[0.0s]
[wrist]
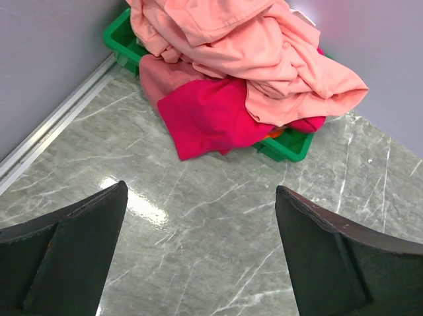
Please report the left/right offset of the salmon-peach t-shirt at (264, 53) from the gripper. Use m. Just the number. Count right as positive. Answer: +0.074
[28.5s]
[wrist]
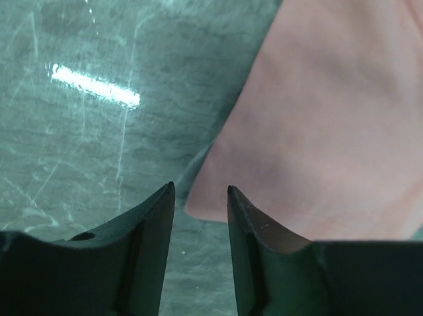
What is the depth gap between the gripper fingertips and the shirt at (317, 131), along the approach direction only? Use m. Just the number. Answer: 0.039
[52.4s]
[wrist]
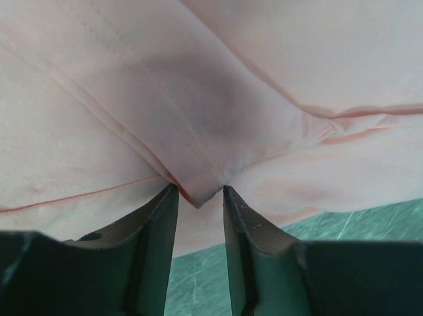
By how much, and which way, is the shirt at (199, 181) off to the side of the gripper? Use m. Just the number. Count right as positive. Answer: -0.001
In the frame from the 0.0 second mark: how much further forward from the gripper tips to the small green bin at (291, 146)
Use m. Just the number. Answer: 0.229
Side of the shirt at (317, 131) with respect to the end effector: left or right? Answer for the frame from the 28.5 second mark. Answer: right
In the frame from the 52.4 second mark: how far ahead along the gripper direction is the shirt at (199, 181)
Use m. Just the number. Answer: 0.007
